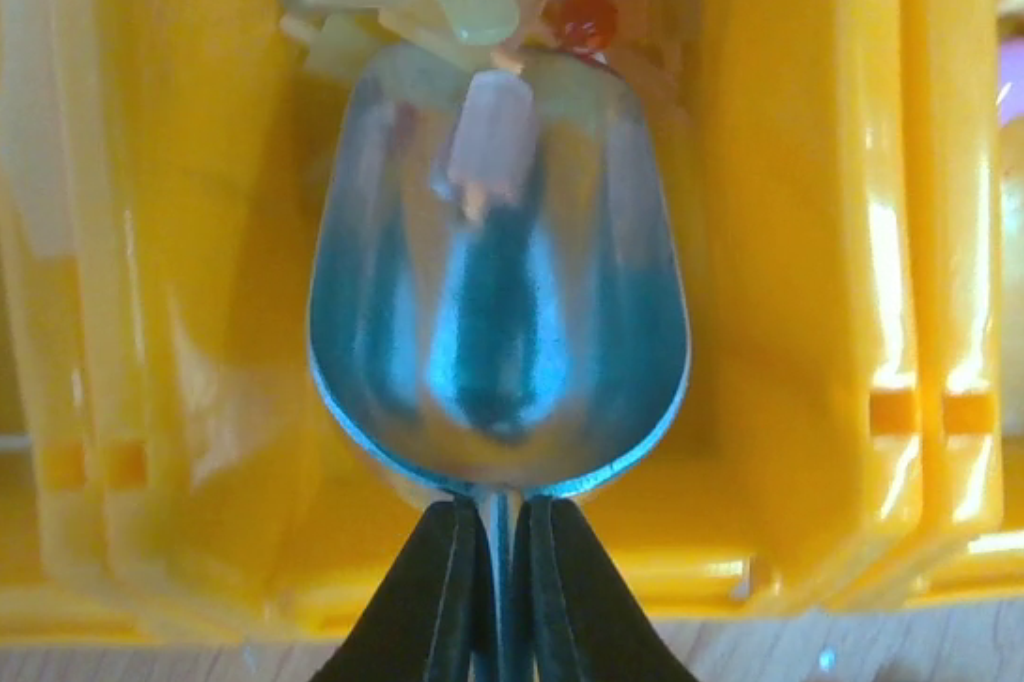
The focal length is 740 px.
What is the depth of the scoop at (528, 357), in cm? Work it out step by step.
Physical size ≈ 5.9 cm
Edge pixels: (308, 344), (687, 367)
Apparent size = sqrt((687 - 308)^2 + (367 - 344)^2) = 380 px
Distance = focal length * physical size / apparent size = 740 * 5.9 / 380 = 11.5 cm
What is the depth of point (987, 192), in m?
0.102
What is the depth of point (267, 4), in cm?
16.2
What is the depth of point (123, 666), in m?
0.194
